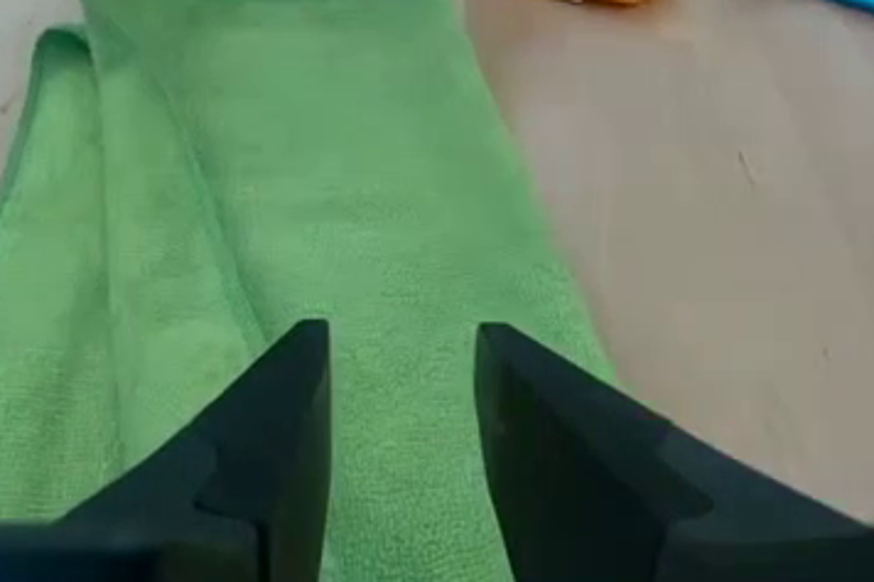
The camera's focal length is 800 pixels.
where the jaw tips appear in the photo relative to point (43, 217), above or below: below
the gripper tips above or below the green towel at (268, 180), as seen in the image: below
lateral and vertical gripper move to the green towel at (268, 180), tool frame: 41 millimetres to the left / 30 millimetres down
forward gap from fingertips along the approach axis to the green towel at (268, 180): 188 millimetres
